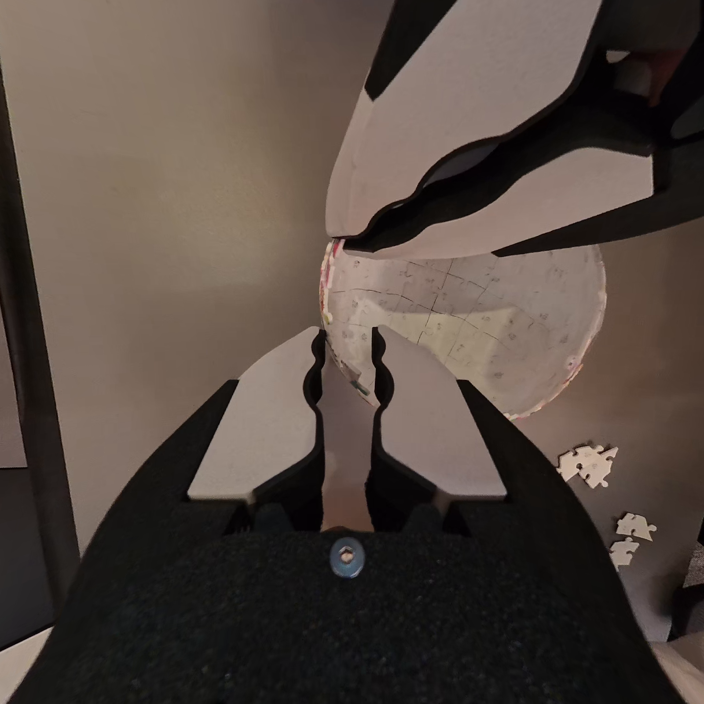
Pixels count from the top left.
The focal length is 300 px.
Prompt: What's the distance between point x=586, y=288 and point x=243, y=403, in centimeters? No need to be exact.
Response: 14 centimeters

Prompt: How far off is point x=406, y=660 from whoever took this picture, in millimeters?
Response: 39 millimeters

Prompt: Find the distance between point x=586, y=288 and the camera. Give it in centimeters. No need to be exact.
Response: 12 centimeters

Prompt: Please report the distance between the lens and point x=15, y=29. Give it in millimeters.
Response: 166 millimeters

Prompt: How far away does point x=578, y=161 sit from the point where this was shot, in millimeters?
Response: 69 millimeters

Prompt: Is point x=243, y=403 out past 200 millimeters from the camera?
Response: No

